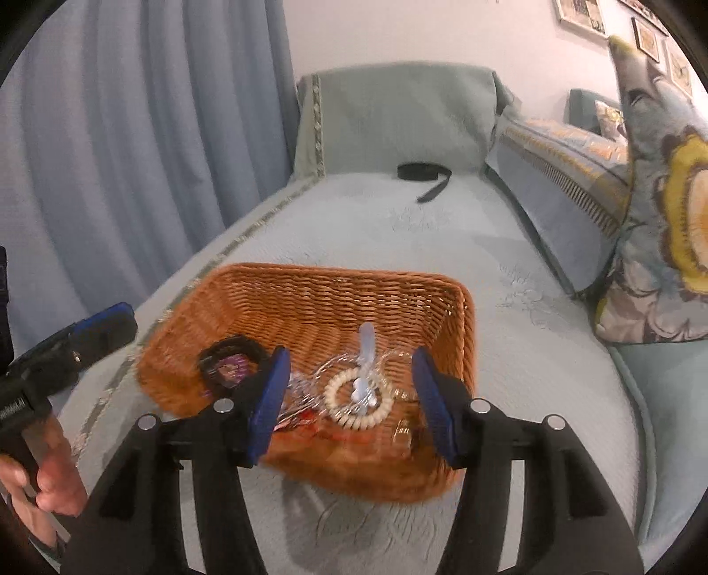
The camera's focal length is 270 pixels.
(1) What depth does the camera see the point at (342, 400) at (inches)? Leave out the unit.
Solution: 8.1
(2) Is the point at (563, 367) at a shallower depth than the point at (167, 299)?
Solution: Yep.
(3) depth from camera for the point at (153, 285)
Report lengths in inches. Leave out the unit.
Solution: 21.0
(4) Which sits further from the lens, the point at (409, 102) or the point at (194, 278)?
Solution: point at (409, 102)
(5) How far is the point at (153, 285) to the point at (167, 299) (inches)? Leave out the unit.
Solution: 8.0
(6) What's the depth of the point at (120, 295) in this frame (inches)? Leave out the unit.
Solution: 16.8
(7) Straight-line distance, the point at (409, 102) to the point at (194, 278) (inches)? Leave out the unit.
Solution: 35.2
